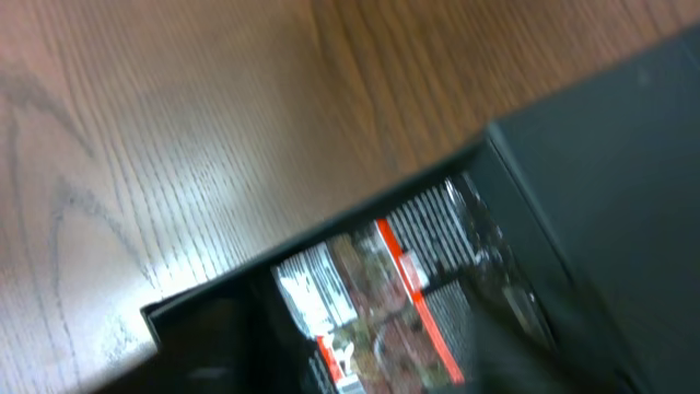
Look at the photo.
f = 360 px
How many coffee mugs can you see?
There are no coffee mugs in view.
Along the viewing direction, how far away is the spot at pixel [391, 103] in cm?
24.3
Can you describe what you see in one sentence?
A dark open box holding shiny printed packaging with orange-red stripes sits on a brown wood-grain surface.
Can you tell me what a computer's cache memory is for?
Cache memory keeps frequently used data close to the processor so it can be accessed quickly.
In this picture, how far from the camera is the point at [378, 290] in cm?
22.0
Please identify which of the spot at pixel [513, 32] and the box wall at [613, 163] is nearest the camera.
box wall at [613, 163]
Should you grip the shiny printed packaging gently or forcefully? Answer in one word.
Gently
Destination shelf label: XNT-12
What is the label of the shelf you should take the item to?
The shelf label is XNT-12.
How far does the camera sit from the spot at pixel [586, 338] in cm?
16.9
